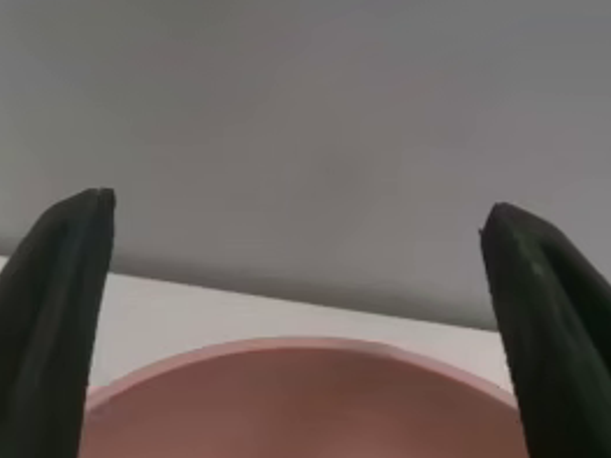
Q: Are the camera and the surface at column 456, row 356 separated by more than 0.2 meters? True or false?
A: True.
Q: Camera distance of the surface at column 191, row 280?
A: 25.7 centimeters.
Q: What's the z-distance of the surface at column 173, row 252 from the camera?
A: 24.7 centimeters.
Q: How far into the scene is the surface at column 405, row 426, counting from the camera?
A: 17.6 centimeters.
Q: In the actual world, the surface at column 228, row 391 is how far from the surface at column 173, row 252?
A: 8.8 centimeters.
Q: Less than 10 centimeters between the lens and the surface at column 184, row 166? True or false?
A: False.
